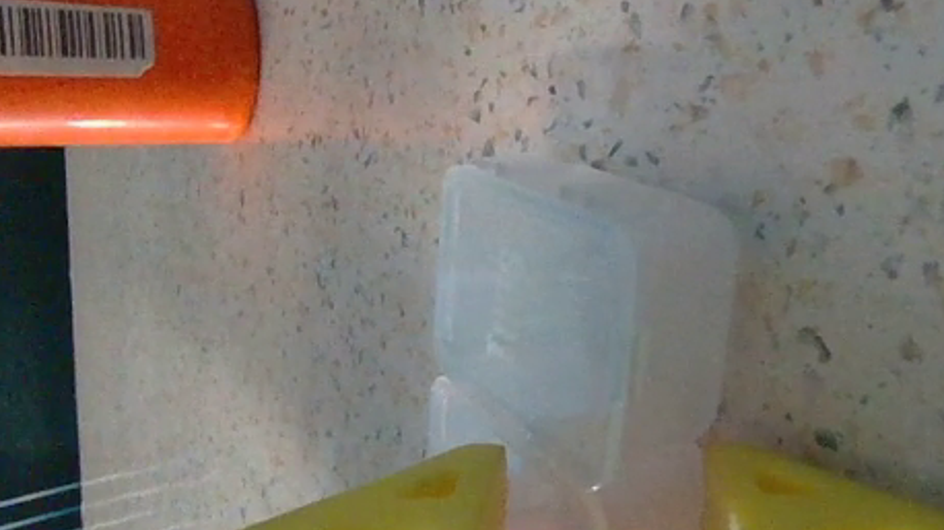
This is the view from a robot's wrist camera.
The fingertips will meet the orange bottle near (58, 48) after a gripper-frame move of 13 cm to the left, 2 cm up and 12 cm forward.
